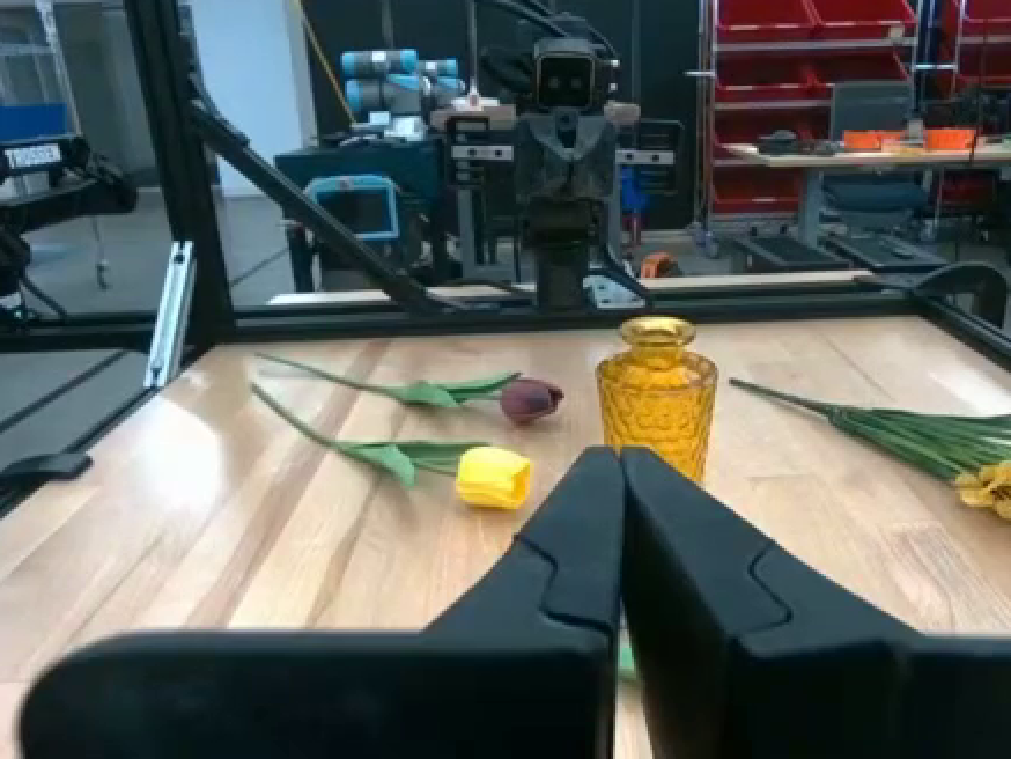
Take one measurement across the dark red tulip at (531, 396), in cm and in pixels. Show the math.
True span ≈ 4.2 cm
Endpoints: (502, 410), (555, 386)
Span in the image = √((555 − 502)² + (410 − 386)²) = 58 px
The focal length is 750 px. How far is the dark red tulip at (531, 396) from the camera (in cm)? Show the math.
Depth = focal length × true span ÷ span in the image = 750 × 4.2 ÷ 58 = 54.3 cm
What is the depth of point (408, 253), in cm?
290.0
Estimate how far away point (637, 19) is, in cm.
431.4
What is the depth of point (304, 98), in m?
4.579
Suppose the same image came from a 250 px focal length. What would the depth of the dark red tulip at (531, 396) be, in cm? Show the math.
Depth = focal length × true span ÷ span in the image = 250 × 4.2 ÷ 58 = 18.1 cm
